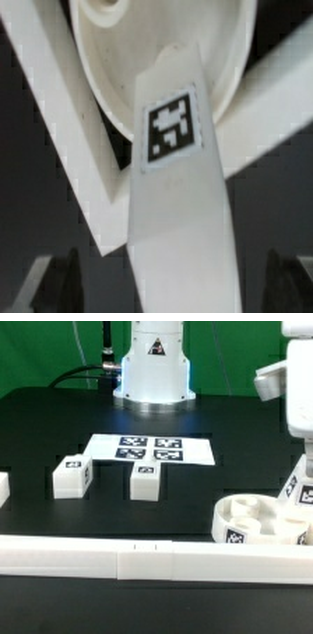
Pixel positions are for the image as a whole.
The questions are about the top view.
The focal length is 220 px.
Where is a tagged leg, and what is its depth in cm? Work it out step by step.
Pixel: (173, 154)
Endpoints: (131, 189), (224, 179)
Apparent size = sqrt((224 - 131)**2 + (189 - 179)**2) = 94 px
Real size ~ 3.6 cm
Depth = focal length * real size / apparent size = 220 * 3.6 / 94 = 8.4 cm
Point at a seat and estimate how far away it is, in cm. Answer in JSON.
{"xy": [126, 42], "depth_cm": 14.8}
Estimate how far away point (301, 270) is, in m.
0.073
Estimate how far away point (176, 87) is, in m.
0.109
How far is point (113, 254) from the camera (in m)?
0.199
